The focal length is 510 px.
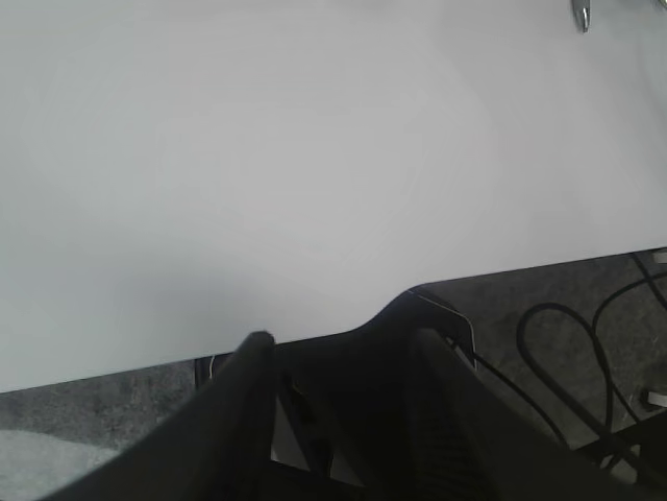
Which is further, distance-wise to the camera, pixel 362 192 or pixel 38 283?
pixel 362 192

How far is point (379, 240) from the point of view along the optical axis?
365mm

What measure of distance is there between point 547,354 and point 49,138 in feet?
5.300

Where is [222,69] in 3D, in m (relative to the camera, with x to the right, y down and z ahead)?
(-0.072, -0.106, 0.333)

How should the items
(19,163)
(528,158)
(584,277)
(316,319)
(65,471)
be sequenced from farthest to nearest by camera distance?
1. (584,277)
2. (65,471)
3. (528,158)
4. (316,319)
5. (19,163)

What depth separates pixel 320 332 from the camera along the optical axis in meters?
0.353

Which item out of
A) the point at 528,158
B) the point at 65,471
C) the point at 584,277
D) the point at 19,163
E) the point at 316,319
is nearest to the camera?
the point at 19,163

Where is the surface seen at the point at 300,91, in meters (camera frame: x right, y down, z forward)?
(-0.023, -0.097, 0.349)

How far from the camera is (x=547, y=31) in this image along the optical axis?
0.406 metres

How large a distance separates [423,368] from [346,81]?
287 millimetres

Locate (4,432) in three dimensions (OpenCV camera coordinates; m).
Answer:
(-0.728, 0.439, 1.141)

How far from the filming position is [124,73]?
0.316 meters

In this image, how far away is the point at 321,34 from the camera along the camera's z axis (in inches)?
13.91

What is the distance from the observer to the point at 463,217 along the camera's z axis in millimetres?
385

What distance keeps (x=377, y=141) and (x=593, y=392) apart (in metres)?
1.636

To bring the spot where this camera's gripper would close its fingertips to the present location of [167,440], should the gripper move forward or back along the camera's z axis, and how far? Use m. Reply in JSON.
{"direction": "back", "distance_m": 0.045}

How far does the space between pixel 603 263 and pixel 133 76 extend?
1692 mm

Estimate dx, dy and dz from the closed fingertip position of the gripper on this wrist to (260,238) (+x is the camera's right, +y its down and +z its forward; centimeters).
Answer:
(-5.1, -2.9, 21.9)

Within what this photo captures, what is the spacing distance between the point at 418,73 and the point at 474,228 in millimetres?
122

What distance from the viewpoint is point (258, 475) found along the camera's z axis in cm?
10.2

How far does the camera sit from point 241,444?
85mm

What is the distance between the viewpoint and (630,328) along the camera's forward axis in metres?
1.701

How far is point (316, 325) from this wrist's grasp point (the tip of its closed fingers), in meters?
0.233

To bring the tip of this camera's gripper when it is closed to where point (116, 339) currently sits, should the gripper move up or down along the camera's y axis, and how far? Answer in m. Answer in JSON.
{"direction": "down", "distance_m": 0.032}

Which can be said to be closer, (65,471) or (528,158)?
(528,158)

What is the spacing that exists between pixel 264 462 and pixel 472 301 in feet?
4.884

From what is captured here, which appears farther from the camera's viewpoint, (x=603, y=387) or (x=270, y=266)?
(x=603, y=387)
